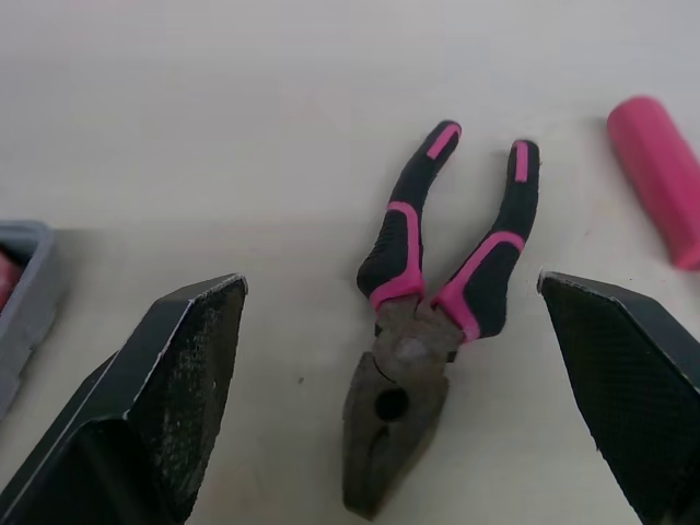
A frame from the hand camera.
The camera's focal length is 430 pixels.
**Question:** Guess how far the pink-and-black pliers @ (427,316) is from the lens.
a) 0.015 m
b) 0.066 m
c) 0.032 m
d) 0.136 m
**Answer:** d

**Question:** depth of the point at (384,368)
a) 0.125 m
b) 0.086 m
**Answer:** a

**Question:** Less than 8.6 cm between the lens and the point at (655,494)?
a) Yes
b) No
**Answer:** a

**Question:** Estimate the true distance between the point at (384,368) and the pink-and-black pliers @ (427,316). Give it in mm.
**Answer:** 23 mm

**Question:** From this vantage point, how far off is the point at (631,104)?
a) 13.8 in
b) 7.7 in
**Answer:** b

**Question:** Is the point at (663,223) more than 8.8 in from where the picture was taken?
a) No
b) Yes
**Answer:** a

